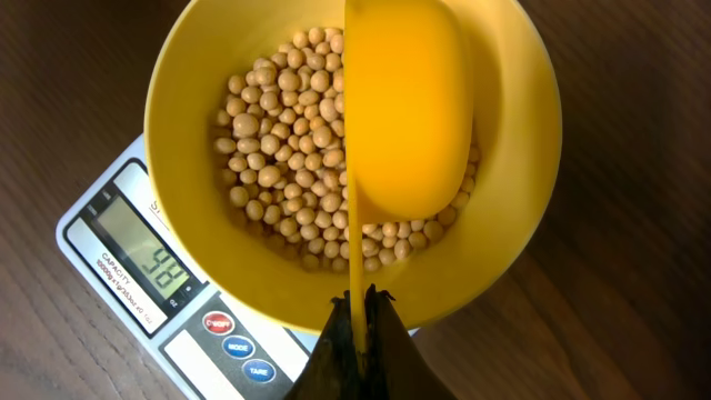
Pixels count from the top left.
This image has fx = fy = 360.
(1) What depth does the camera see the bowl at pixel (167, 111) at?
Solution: 5.1 inches or so.
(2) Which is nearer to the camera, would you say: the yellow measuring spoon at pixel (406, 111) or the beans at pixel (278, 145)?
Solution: That would be the yellow measuring spoon.
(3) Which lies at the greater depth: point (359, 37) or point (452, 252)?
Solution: Point (452, 252) is more distant.
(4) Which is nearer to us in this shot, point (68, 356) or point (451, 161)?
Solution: Point (451, 161), it seems.
